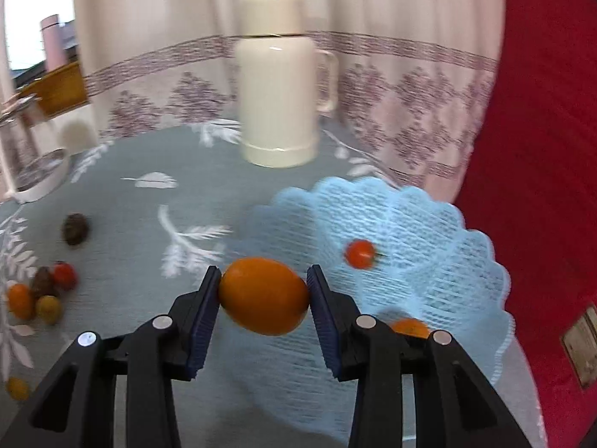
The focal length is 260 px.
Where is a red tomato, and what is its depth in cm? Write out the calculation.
Position in the image: (359, 253)
Opposite edges: (354, 268), (368, 240)
Span in the image = √((368 − 354)² + (268 − 240)²) = 31 px
Actual span ≈ 2.6 cm
Depth = focal length × actual span ÷ span in the image = 260 × 2.6 ÷ 31 = 21.8 cm
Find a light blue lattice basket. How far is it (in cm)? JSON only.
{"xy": [449, 223], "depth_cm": 19.0}
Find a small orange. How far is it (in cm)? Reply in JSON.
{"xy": [409, 327], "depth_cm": 13.9}
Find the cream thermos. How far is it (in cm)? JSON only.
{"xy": [279, 87], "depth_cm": 31.1}
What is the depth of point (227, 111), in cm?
55.7
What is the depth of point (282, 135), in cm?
35.0
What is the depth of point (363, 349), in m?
0.066
